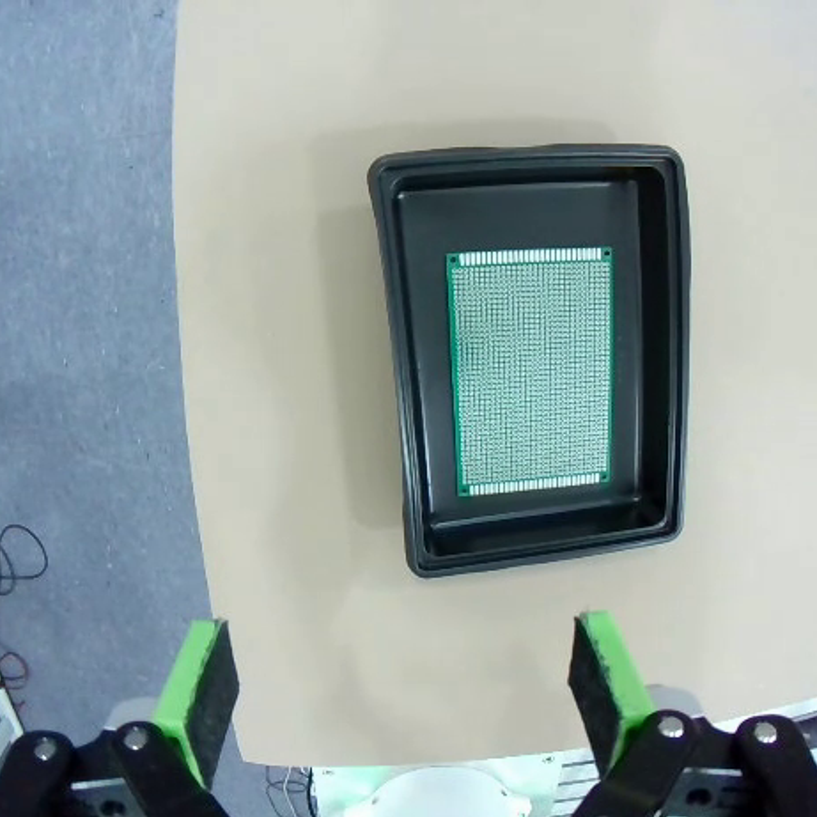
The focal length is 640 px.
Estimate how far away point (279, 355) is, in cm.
29.3
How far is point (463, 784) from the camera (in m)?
0.534
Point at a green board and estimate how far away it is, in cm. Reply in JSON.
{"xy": [530, 311], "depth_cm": 29.1}
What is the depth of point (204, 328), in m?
0.287
